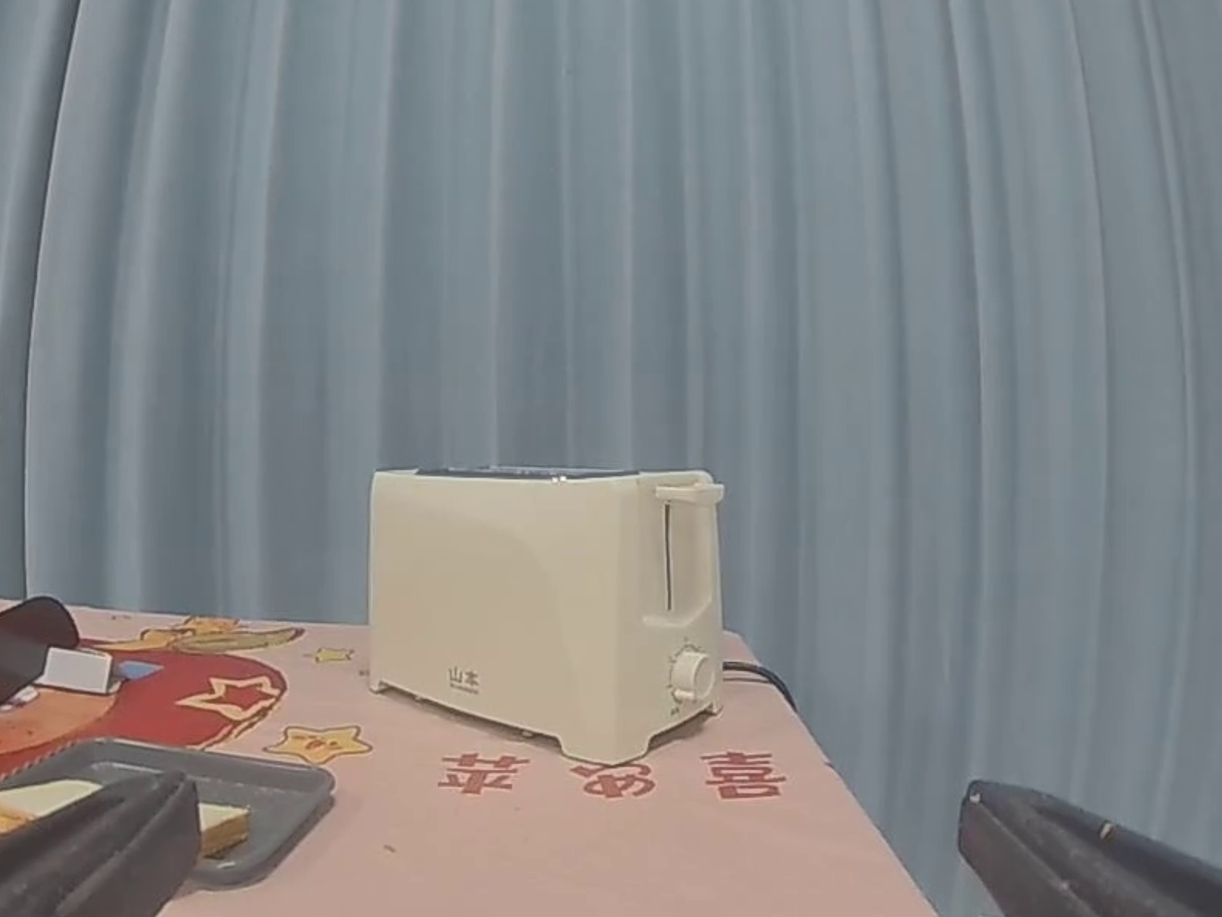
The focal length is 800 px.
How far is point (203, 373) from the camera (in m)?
1.28
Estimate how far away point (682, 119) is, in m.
1.28
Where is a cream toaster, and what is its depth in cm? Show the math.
Position in the image: (529, 600)
Edge pixels: (542, 735), (547, 473)
Size in the image = √((547 - 542)² + (735 - 473)²) = 262 px
True size ≈ 15.5 cm
Distance from the camera = focal length · true size / size in the image = 800 · 15.5 / 262 = 47.3 cm
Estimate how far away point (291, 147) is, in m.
1.27
